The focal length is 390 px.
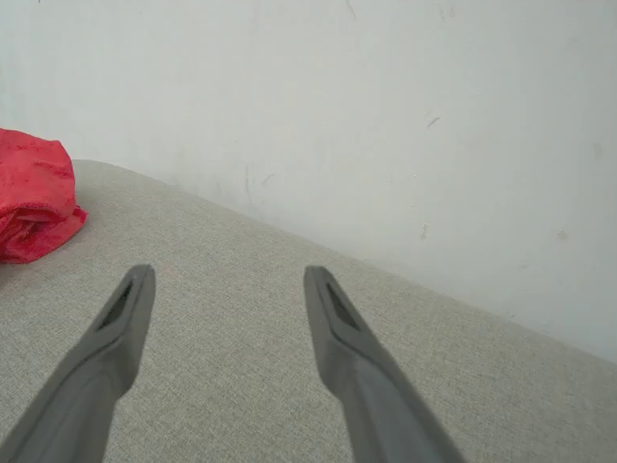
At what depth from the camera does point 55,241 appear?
319 mm

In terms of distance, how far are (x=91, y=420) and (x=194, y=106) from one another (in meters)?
0.597

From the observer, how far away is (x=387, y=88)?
45.8 centimetres

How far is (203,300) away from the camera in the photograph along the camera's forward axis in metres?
0.296

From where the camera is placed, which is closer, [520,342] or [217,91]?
[520,342]

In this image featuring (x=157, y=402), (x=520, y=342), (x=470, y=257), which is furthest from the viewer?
(x=470, y=257)

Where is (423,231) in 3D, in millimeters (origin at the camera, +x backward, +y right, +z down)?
(-505, 133, 0)

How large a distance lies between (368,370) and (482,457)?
0.662 ft

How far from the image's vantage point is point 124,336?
7.9 centimetres

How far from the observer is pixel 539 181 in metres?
0.428

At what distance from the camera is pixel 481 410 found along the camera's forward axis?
0.868ft

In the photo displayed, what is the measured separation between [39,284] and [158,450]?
0.173 m

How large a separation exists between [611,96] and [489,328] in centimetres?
22.4

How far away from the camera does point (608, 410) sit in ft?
0.964

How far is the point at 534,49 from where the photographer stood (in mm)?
386

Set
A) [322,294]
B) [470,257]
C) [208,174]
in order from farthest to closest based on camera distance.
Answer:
[208,174], [470,257], [322,294]

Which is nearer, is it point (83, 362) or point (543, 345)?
point (83, 362)

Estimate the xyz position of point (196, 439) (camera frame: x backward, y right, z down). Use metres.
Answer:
(-0.202, -0.059, 0.111)

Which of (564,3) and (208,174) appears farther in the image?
(208,174)

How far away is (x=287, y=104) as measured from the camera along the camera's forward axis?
0.521m

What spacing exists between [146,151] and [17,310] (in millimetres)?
497

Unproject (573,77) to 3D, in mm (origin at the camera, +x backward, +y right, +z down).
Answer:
(-383, 228, -134)

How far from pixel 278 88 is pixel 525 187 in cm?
30.3
